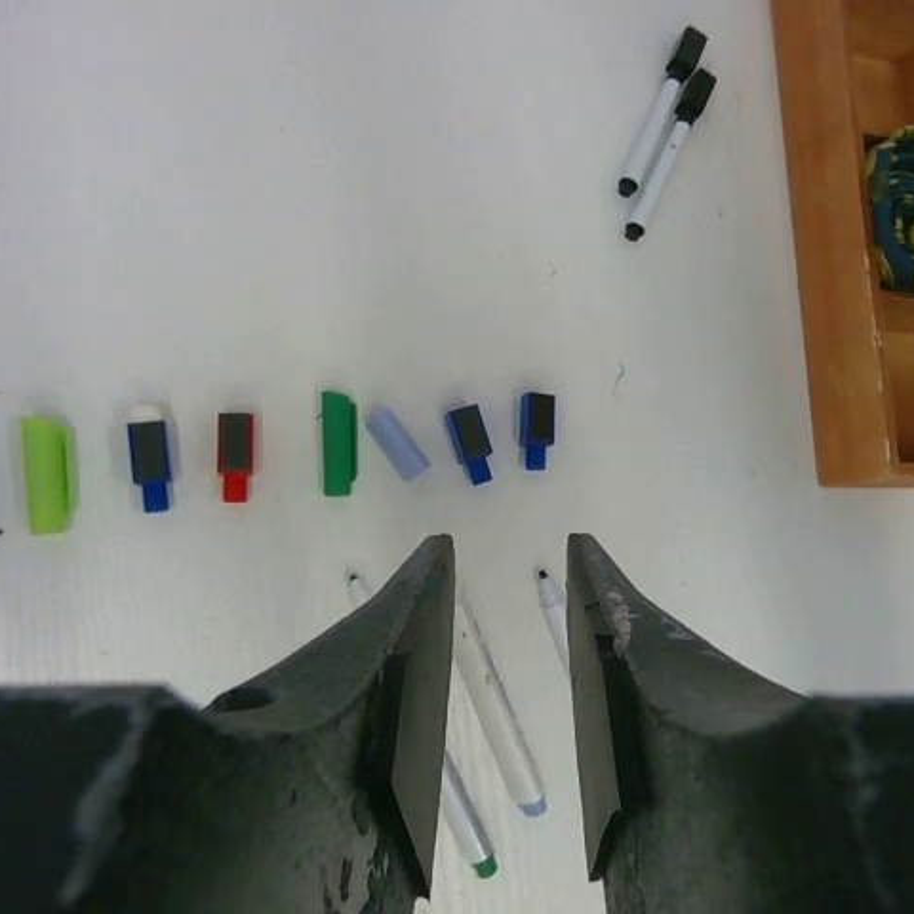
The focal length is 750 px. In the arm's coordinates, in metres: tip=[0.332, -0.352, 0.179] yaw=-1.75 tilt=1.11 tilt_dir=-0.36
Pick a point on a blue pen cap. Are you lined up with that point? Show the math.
Blue pen cap: at (397, 442)
Spot straight below the gripper: (375, 580)
Offset right in the image ≈ 0.005 m
Offset up in the image ≈ 0.055 m
Image right, in the arm's axes = (cos(yaw), sin(yaw)) = (cos(-1.75), sin(-1.75)) = (-0.178, -0.984)
Image up, in the arm's axes = (-sin(yaw), cos(yaw)) = (0.984, -0.178)
Move = offset right * image right + offset up * image up = 0.005 * (-0.178, -0.984) + 0.055 * (0.984, -0.178) = (0.053, -0.015) m
Goal = tip + move = (0.332, -0.352) + (0.053, -0.015) = (0.385, -0.367) m
Distance to move = sqrt(0.053^2 + (-0.015)^2) = 0.055 m
Lined up (within 0.02 m)? 0.055 >= 0.02, so no
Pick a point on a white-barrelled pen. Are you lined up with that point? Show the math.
White-barrelled pen: at (695, 94)
Spot straight below the gripper: (375, 580)
Offset right in the image ≈ 0.152 m
Offset up in the image ≈ 0.245 m
Image right, in the arm's axes = (cos(yaw), sin(yaw)) = (cos(-1.75), sin(-1.75)) = (-0.178, -0.984)
Image up, in the arm's axes = (-sin(yaw), cos(yaw)) = (0.984, -0.178)
Move = offset right * image right + offset up * image up = 0.152 * (-0.178, -0.984) + 0.245 * (0.984, -0.178) = (0.214, -0.193) m
Goal = tip + move = (0.332, -0.352) + (0.214, -0.193) = (0.546, -0.545) m
Distance to move = sqrt(0.214^2 + (-0.193)^2) = 0.288 m
Lined up (within 0.02 m)? 0.288 >= 0.02, so no
